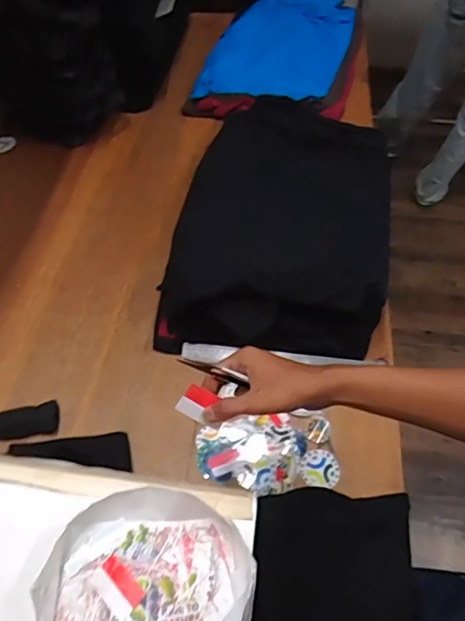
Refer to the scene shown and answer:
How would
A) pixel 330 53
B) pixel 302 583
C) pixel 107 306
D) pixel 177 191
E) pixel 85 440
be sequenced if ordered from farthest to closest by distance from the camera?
pixel 330 53
pixel 177 191
pixel 107 306
pixel 85 440
pixel 302 583

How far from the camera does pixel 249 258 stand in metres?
0.826

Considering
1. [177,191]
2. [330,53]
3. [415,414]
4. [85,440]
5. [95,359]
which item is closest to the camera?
[415,414]

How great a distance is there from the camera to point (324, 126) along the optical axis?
1.003m

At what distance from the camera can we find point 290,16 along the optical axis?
1.338 metres

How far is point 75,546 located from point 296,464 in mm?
337

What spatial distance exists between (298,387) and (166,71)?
108.5cm

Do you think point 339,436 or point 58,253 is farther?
point 58,253

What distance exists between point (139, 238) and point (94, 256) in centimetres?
9.2

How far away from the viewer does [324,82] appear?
118.5cm

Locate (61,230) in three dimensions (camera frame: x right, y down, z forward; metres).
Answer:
(-0.343, -0.161, 0.995)

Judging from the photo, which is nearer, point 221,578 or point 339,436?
point 221,578

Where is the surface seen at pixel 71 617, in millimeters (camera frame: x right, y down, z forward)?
(-152, 290, 476)

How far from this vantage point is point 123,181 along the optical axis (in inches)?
41.05

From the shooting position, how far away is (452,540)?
1.387 m

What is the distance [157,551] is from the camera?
0.508m

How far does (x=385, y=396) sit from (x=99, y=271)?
62.2 centimetres

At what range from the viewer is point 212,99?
46.17 inches

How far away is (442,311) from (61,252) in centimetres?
137.8

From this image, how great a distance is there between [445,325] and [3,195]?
1.458m

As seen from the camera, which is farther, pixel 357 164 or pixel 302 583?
pixel 357 164

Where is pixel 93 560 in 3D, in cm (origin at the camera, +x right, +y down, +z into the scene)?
(-13.9, 24.9, 50.1)

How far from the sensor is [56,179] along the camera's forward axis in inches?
42.39
